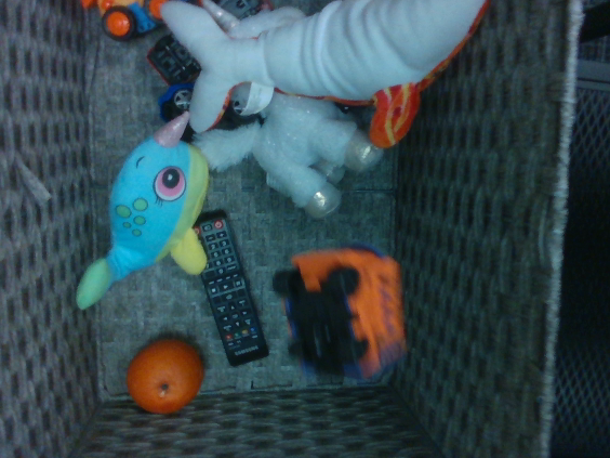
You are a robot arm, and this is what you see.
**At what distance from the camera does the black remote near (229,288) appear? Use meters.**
About 0.658 m from the camera.

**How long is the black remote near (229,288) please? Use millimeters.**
My estimate is 158 mm.

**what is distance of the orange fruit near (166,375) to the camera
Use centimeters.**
62.3 cm or so.

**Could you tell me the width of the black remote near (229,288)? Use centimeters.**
I'd say 4.0 cm.

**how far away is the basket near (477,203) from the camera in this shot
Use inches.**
Estimated at 19.5 in.

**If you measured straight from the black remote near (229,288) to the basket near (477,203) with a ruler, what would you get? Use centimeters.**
Approximately 28.1 cm.

